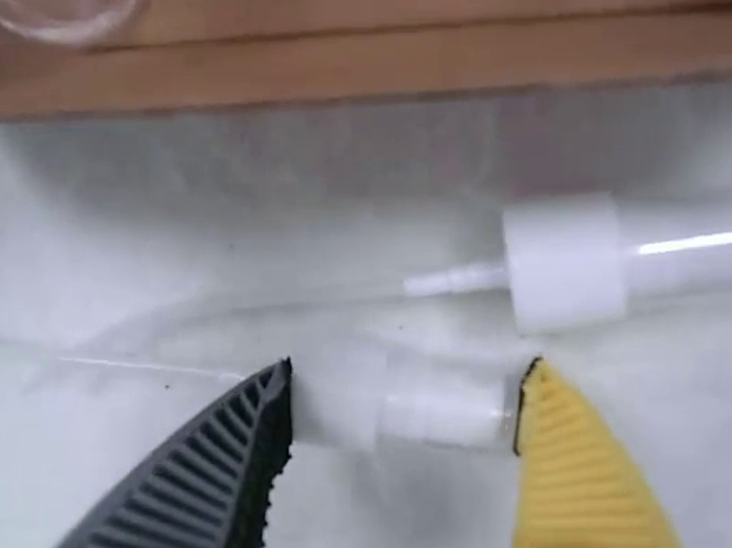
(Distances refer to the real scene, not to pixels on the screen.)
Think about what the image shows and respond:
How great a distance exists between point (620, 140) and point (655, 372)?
4.4 cm

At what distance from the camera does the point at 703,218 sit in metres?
0.100

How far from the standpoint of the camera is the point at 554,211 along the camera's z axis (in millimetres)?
101

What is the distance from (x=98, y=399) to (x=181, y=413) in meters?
0.020

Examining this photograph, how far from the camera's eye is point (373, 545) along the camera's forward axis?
0.461 ft

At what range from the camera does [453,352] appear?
0.122 metres

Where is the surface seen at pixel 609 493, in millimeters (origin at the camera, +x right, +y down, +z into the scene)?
(36, 32, 92)

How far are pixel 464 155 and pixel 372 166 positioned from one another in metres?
0.016

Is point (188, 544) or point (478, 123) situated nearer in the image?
point (188, 544)

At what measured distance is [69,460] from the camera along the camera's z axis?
0.147m

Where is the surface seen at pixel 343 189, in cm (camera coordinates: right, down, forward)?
(-0.4, -1.6, 11.5)

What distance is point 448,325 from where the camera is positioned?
120mm

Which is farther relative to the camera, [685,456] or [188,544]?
[685,456]

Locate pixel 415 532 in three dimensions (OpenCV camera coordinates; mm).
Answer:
(11, 57, 138)

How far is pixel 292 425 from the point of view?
0.121 metres

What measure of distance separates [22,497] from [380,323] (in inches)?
4.13

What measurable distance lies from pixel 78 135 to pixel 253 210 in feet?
0.121

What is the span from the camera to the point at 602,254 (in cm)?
9.8

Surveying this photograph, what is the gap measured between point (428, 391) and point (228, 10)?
7.8 centimetres

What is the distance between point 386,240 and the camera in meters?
0.117

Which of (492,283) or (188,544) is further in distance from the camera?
(492,283)
